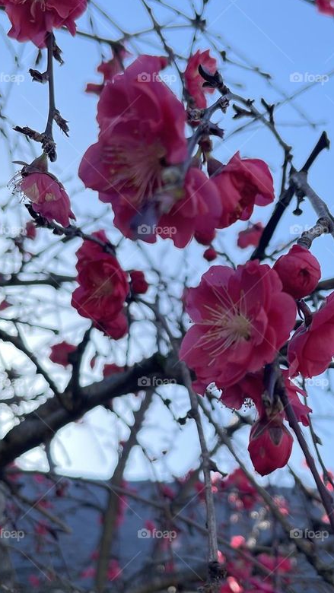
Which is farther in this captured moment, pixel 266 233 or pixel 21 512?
pixel 21 512

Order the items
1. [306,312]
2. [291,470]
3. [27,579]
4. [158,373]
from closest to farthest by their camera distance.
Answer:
[306,312] < [291,470] < [158,373] < [27,579]

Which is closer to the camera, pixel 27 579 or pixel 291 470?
pixel 291 470

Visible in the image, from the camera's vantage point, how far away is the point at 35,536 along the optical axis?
3.44 metres

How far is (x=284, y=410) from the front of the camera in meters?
0.94

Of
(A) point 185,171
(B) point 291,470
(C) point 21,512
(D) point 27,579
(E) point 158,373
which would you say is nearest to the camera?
(A) point 185,171

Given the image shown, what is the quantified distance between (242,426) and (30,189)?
1876 mm

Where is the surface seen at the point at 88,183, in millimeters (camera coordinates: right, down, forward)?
(-106, -152, 954)

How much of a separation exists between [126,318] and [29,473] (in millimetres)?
863

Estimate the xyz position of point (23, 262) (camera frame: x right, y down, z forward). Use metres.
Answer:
(-0.59, -0.14, 2.91)

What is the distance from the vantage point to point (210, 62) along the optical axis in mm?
1931

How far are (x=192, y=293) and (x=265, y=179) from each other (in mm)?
203

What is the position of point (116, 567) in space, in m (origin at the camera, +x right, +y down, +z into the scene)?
(-0.35, 1.83, 4.60)

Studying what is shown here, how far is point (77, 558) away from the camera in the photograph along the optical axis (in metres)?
6.40

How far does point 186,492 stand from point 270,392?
3242mm

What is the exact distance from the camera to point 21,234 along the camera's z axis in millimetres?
2953

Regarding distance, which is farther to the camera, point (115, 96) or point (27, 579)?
point (27, 579)

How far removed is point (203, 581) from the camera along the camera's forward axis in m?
2.78

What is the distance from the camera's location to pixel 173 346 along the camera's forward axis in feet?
5.80

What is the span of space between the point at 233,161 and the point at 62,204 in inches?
15.7

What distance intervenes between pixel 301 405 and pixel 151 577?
326cm

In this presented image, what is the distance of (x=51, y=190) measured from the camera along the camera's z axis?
1280mm

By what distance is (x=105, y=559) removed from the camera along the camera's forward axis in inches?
152
